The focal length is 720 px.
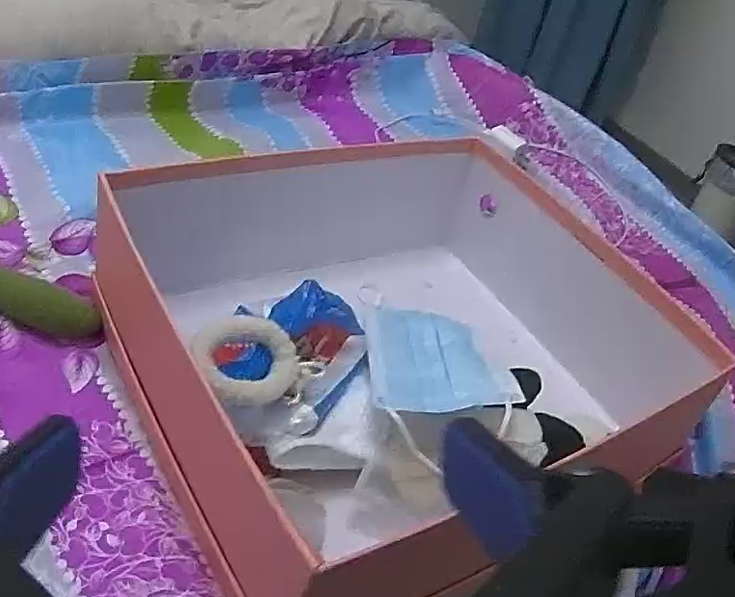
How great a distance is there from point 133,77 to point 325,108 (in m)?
0.23

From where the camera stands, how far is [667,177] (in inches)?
94.22

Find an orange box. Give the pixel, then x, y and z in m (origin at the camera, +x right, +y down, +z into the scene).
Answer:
(603, 255), at (0.183, -0.031, 0.537)

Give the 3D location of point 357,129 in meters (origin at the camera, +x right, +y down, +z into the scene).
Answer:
(-0.009, -0.200, 0.843)

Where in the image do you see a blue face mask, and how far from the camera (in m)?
(434, 356), 0.496 m

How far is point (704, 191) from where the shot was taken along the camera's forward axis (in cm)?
210.9

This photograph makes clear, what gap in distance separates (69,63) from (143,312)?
44.6 centimetres

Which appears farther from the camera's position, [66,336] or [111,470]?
[66,336]

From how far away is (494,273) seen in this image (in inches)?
25.58

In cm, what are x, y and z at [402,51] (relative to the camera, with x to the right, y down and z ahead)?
(5.6, -35.2, 99.4)

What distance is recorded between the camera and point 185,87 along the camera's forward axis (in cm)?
75.9

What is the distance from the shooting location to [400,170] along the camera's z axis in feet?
2.00

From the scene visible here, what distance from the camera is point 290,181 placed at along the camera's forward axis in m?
0.55

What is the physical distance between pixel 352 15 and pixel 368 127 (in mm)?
247

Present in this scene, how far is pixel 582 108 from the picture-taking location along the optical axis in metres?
2.50

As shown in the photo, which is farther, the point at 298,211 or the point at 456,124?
the point at 456,124

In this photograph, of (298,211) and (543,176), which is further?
(543,176)

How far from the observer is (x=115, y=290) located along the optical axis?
1.515 ft

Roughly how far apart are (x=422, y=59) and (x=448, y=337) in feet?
1.85

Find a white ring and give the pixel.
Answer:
(251, 361)

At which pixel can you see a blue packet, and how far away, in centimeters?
(314, 318), 49.3 centimeters
